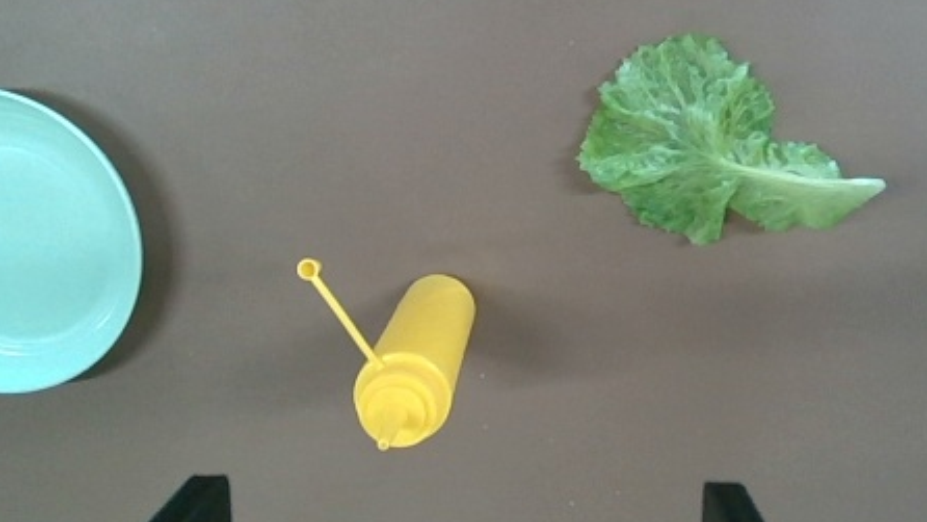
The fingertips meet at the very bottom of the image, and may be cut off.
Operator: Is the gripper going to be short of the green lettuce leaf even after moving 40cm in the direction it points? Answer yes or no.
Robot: No.
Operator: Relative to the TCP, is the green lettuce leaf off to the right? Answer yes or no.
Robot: Yes.
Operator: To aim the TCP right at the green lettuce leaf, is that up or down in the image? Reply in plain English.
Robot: Go up.
